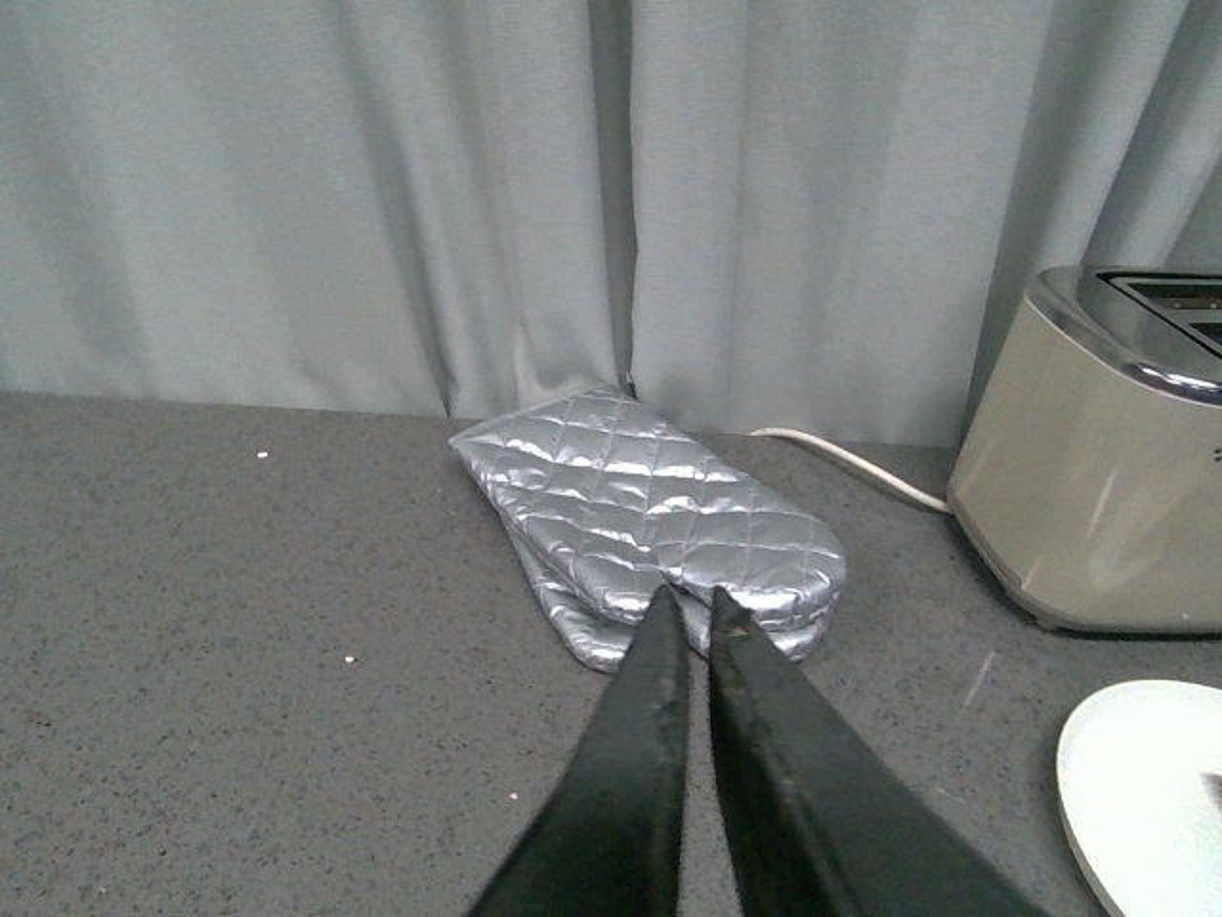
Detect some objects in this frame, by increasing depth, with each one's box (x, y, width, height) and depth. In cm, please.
- white plate: [1058, 680, 164, 237]; 38.7 cm
- beige toaster: [949, 267, 273, 365]; 41.4 cm
- silver quilted oven mitt: [451, 386, 395, 285]; 50.0 cm
- gray curtain: [0, 0, 1222, 445]; 53.2 cm

